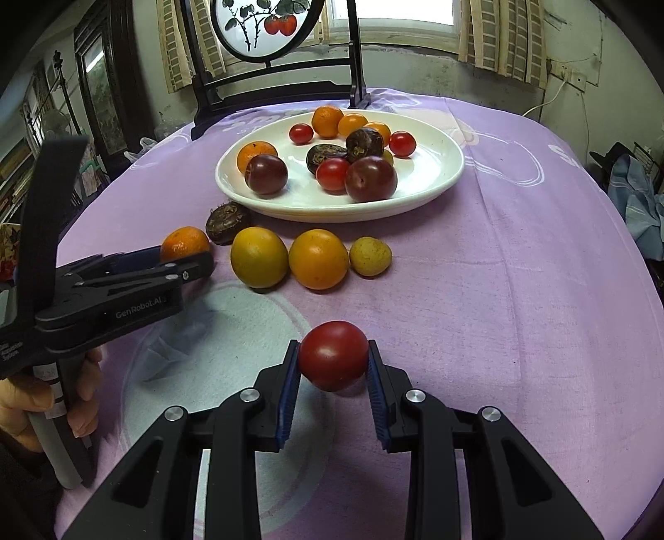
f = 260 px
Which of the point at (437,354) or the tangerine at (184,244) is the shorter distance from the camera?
point at (437,354)
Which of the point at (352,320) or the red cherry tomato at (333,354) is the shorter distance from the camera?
red cherry tomato at (333,354)
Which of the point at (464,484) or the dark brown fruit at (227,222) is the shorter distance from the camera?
point at (464,484)
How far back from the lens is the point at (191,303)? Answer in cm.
16.9
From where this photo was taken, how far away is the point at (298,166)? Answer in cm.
25.7
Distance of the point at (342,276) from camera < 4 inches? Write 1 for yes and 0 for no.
0
